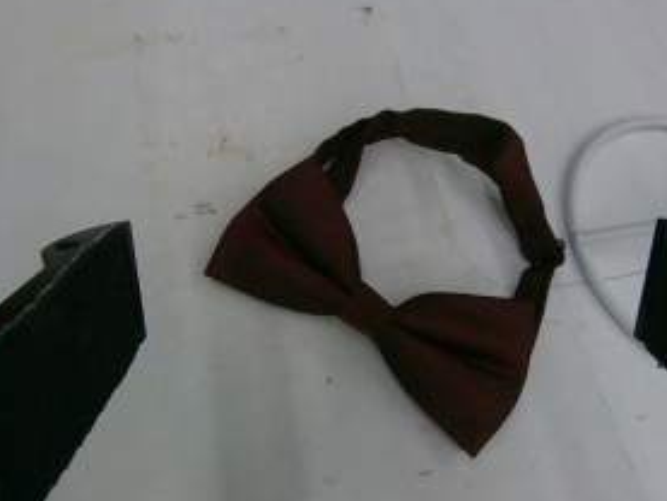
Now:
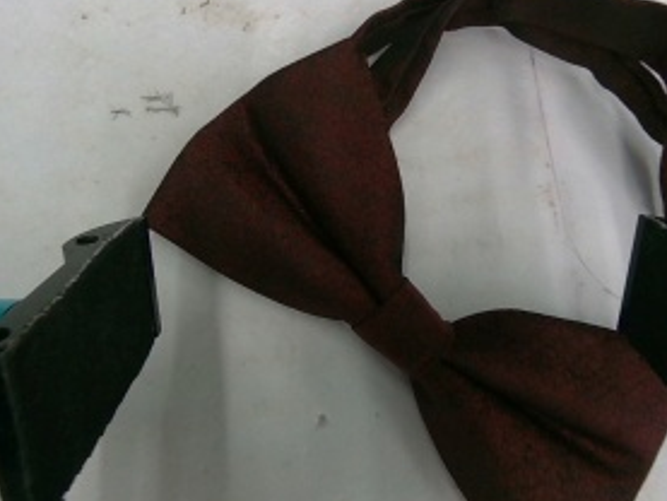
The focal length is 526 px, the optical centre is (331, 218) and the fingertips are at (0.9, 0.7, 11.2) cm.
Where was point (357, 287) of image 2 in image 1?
[335, 288]
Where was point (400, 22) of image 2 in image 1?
[340, 143]
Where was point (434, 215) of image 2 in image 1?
[377, 251]
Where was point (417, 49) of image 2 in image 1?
[351, 157]
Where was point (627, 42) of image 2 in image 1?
[469, 136]
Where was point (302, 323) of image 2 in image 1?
[309, 322]
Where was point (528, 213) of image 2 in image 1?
[434, 243]
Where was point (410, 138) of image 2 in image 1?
[356, 209]
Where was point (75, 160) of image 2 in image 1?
[158, 247]
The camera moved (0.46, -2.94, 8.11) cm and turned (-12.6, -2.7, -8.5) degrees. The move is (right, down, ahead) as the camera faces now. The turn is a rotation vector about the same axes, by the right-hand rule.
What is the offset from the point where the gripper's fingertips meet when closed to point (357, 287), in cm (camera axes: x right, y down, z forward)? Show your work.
Match in image 1: (335, 288)
Lens distortion: small
With the camera's turn undone = (335, 288) rotated by (12.6, 2.7, 8.5) degrees = (358, 174)
Disparity in y = 174 - 287 = -113 px
Pixels from centre = 174 - 218 = -44 px
Depth = (focal length × move down - pixels from centre × move ahead) / disparity = (526 × (-2.94) - (-44) × 8.11) / (-113) = (-1546.44 - (-356.84)) / (-113) = -1189.6 / (-113) = 10.5 cm
Right of the camera = (x - centre x) × depth / focal length = (357 - 331) × 10.5 / 526 = 0.5 cm
Down from the camera = (y - centre y) × depth / focal length = (287 - 218) × 10.5 / 526 = 1.4 cm
Offset = (right, down, depth) - fingertips = (0.5, 1.4, 10.5) - (0.9, 0.7, 11.2) = (-0.4, 0.7, -0.7) cm
Between the fingers? yes
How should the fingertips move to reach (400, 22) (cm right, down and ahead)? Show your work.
Match in image 1: (340, 143)
Lens distortion: small, but the parallax is too slight for a reliable depth
Depth ≈ 13.2 cm
Right of the camera = (x - centre x) × depth / focal length = (400 - 331) × 13.2 / 526 = 1.7 cm
Down from the camera = (y - centre y) × depth / focal length = (22 - 218) × 13.2 / 526 = -4.9 cm
Offset = (right, down, depth) - fingertips = (1.7, -4.9, 13.2) - (0.9, 0.7, 11.2) = (0.8, -5.6, 2.0) cm
Between the fingers? no
